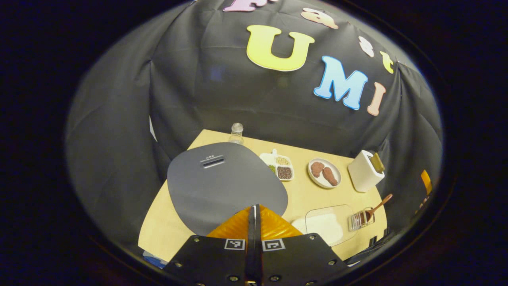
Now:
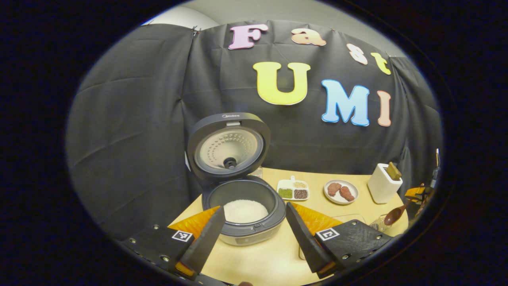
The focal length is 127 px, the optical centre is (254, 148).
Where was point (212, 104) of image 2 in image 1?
[187, 63]
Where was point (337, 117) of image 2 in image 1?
[330, 94]
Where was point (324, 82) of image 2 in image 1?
[324, 57]
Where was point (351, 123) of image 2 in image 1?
[342, 103]
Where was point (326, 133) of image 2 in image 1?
[314, 107]
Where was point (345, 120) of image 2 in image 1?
[337, 99]
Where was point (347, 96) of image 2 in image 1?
[345, 77]
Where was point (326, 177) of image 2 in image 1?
[309, 154]
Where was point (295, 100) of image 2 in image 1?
[289, 67]
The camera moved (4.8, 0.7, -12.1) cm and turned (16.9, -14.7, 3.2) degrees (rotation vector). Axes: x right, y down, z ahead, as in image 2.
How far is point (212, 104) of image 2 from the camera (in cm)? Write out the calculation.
In image 1: (187, 63)
Lens distortion: too large to triangulate
Depth by eye ≈ 79.9 cm
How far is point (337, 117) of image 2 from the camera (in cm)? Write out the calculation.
In image 1: (330, 94)
Lens distortion: too large to triangulate
Depth by eye ≈ 64.6 cm
